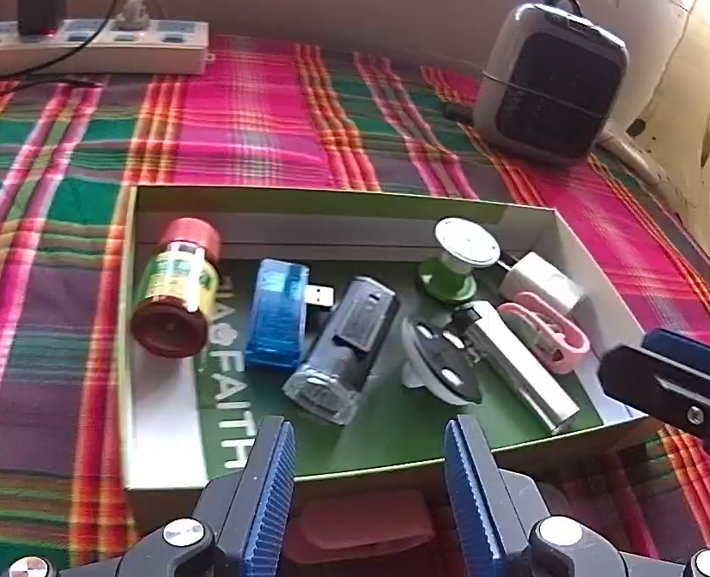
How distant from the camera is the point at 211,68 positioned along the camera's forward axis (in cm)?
42.4

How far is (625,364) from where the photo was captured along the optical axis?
155mm

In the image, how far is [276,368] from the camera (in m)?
0.212

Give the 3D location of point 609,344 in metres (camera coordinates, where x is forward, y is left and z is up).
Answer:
(0.266, -0.140, -0.031)

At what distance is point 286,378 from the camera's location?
0.214 meters

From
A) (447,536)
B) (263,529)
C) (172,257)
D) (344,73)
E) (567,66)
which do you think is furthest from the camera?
(344,73)

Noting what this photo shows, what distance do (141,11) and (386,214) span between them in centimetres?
31.5

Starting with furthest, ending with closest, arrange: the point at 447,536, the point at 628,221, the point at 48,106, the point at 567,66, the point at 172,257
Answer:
the point at 628,221 > the point at 567,66 > the point at 48,106 > the point at 172,257 > the point at 447,536

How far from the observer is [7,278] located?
0.687ft

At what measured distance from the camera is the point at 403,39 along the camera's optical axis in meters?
0.559

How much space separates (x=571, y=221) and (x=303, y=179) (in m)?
0.210

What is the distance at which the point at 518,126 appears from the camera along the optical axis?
1.385 ft

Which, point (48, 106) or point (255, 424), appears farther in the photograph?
point (48, 106)

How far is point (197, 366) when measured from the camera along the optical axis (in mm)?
206

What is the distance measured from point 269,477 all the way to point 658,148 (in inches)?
28.06

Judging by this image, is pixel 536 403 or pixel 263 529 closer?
pixel 263 529

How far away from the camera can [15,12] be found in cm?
46.5

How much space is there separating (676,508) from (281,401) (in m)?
0.200

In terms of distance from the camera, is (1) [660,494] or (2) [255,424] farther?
(1) [660,494]

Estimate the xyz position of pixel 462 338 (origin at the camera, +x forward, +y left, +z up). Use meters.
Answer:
(0.257, -0.053, -0.025)

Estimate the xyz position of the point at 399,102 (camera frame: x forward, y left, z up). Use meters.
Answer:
(0.466, -0.041, 0.171)

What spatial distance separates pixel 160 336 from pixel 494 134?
0.340 m

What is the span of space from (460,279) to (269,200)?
106mm
